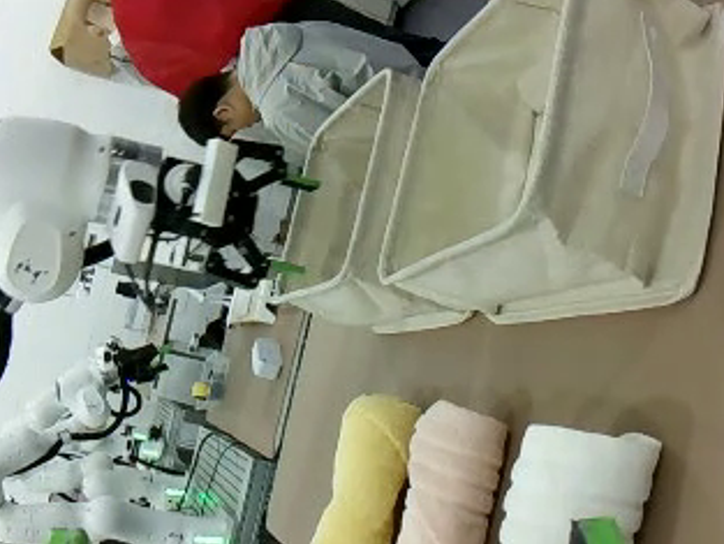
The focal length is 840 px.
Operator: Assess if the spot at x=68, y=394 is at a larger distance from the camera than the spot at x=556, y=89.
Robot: Yes.
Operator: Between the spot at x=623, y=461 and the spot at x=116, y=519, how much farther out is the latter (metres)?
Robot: Around 1.77m, I think.
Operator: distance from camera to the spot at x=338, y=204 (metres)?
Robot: 1.03m or so.
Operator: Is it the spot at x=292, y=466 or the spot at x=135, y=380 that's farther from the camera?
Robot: The spot at x=135, y=380 is further.
